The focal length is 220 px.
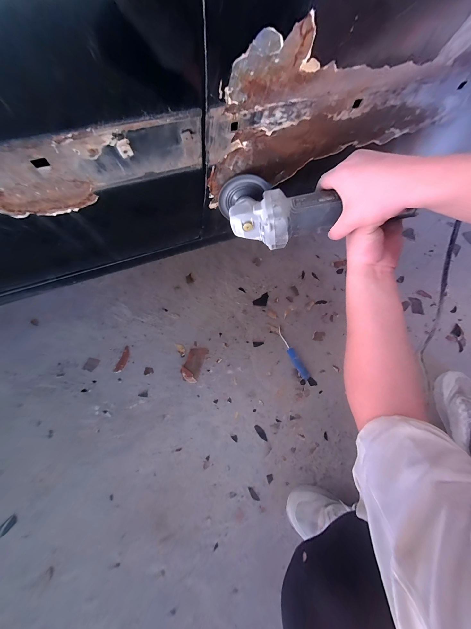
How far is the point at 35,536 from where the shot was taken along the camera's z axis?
558mm

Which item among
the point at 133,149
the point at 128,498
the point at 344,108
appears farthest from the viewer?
the point at 128,498

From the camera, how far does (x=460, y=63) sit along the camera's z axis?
0.302 meters

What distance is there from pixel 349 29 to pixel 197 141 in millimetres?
193

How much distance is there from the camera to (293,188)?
473mm

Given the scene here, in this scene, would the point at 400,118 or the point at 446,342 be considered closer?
the point at 400,118

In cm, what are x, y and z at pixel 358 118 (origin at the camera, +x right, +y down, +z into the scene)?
(18.9, -30.0, 33.4)

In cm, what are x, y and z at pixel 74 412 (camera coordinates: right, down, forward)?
(-47.0, 28.6, 63.8)

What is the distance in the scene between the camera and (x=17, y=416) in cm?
64.0

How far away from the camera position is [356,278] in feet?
1.103

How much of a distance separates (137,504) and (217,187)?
766 millimetres

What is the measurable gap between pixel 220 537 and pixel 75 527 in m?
0.384

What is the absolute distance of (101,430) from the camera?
2.041 ft

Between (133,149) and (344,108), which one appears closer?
(133,149)

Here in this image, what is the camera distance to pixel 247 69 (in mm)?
230

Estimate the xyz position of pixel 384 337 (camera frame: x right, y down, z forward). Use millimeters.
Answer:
(219, 34, 319)

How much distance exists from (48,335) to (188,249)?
58.7 cm

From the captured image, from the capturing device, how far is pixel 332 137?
0.348 metres

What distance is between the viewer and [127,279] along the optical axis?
786 mm

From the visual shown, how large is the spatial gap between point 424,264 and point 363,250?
2.428 ft

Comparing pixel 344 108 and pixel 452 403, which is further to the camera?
pixel 452 403

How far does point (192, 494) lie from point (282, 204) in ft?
2.318

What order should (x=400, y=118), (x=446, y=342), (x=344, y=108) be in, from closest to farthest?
1. (x=344, y=108)
2. (x=400, y=118)
3. (x=446, y=342)
